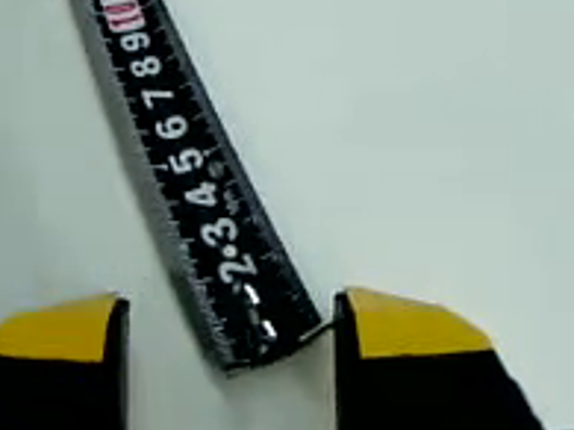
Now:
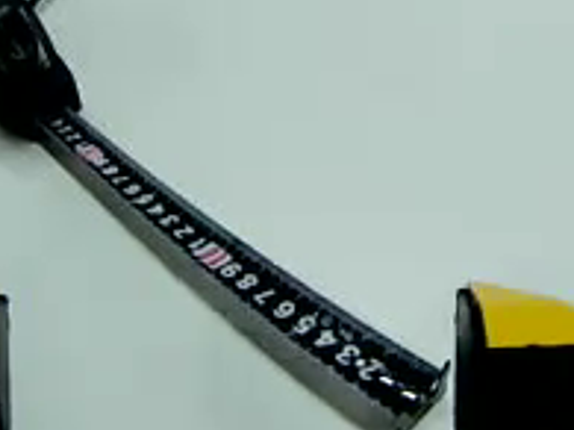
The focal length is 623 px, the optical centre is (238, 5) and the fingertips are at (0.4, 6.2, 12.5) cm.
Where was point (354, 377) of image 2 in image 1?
[210, 270]
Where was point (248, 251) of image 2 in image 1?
[167, 26]
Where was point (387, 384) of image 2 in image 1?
[248, 299]
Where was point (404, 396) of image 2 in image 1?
[262, 329]
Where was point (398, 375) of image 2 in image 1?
[268, 294]
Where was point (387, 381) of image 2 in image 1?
[251, 294]
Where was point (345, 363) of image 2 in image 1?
[210, 243]
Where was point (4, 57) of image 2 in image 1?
out of view
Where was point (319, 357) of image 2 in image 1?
[178, 220]
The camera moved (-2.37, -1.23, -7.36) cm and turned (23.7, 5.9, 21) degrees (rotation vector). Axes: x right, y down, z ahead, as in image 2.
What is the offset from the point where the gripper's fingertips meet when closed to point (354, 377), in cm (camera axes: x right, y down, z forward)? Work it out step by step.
Same point in image 1: (210, 270)
Lens distortion: too large to triangulate
Depth: about 16.8 cm
Right of the camera: about 3.6 cm
Down from the camera: about 11.6 cm
Offset = (right, down, depth) - fingertips = (3.6, 11.6, 16.8) - (0.4, 6.2, 12.5) = (3.2, 5.4, 4.3) cm
Between the fingers? no
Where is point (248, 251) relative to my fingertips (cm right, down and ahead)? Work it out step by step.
Same point in image 1: (167, 26)
Lens distortion: large, but it mostly cancels out here
With the camera's turn undone = (167, 26) rotated by (-23.7, -5.9, -21) degrees = (155, 343)
Shift in x = 155 - 248 = -93 px
Pixels from centre = 155 - 238 = -83 px
Depth = (focal length * move right - pixels from centre * move ahead) / shift = (623 * (-2.37) - (-83) * (-7.36)) / (-93) = (-1476.51 - 610.88) / (-93) = -2087.39 / (-93) = 22.4 cm
Right of the camera: about 0.4 cm
Down from the camera: about 9.4 cm
Offset = (right, down, depth) - fingertips = (0.4, 9.4, 22.4) - (0.4, 6.2, 12.5) = (0.0, 3.2, 9.9) cm
Between the fingers? no
